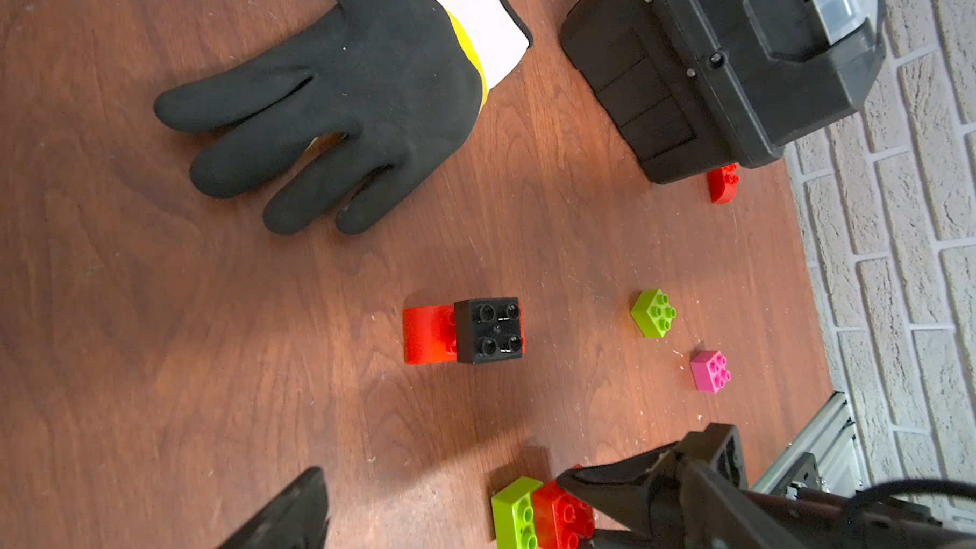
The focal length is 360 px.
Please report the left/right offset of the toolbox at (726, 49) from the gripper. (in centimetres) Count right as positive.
16.4
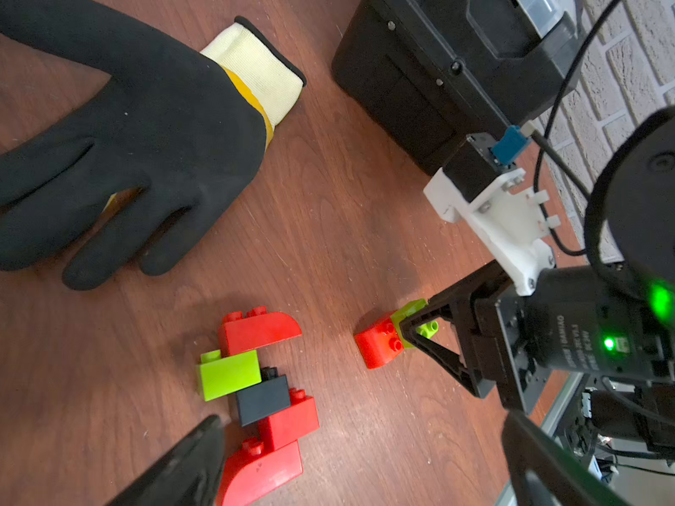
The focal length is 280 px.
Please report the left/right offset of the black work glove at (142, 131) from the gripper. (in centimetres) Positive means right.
-14.9
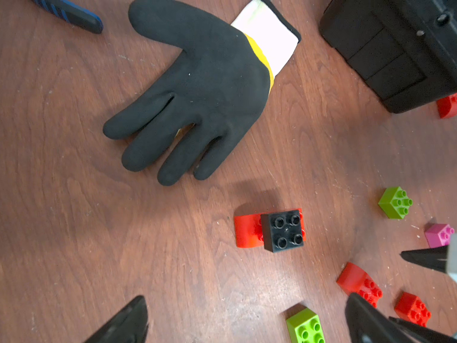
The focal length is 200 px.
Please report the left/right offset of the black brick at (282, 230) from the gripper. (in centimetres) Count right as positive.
3.0
